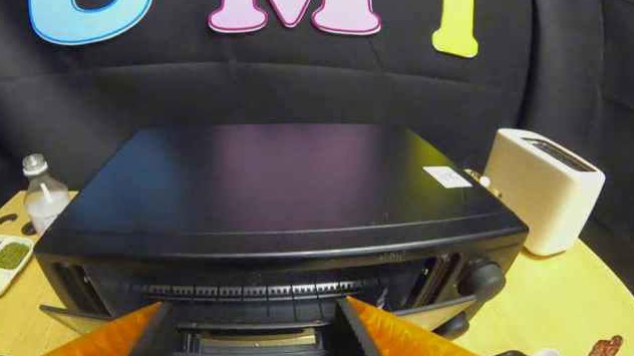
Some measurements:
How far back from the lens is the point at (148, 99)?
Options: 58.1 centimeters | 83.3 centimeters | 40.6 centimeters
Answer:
58.1 centimeters
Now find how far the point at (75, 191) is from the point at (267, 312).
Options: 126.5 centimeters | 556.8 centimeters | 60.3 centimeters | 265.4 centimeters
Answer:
60.3 centimeters
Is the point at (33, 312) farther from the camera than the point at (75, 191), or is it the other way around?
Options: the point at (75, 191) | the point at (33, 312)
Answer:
the point at (75, 191)
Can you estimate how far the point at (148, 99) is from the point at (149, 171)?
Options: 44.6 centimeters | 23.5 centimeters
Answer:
44.6 centimeters
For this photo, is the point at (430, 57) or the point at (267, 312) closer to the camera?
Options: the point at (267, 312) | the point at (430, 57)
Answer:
the point at (267, 312)
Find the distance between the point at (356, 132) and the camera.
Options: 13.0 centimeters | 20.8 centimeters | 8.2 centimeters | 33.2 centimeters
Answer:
33.2 centimeters
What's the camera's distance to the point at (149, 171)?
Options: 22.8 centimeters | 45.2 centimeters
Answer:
22.8 centimeters
